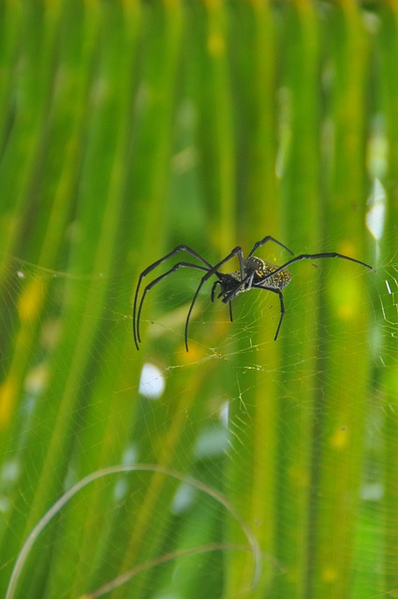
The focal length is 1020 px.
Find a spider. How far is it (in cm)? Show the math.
Position in the image: (230, 280)
Opposite edges: (135, 297), (371, 267)
Size in the image = √((371 − 135)² + (297 − 267)²) = 238 px
Actual size ≈ 11.0 cm
Depth = focal length × actual size / size in the image = 1020 × 11.0 / 238 = 47.1 cm
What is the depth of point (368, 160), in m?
0.647
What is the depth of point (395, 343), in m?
0.496
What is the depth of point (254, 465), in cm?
56.4
